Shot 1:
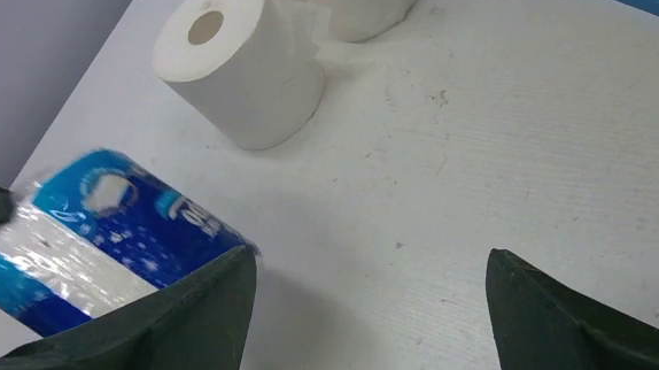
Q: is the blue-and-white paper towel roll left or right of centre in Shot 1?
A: left
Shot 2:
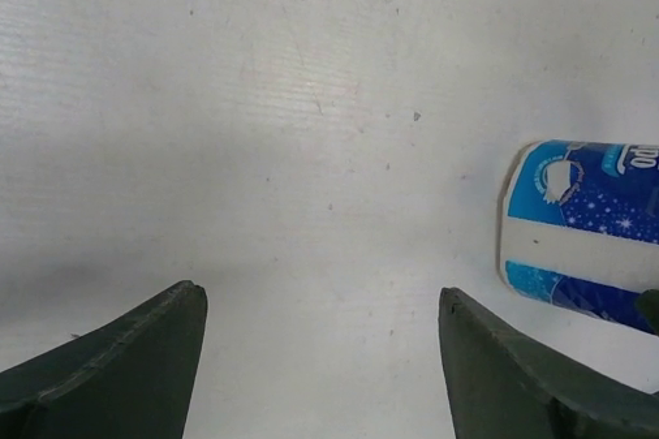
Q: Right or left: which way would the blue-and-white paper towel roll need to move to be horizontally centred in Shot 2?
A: left
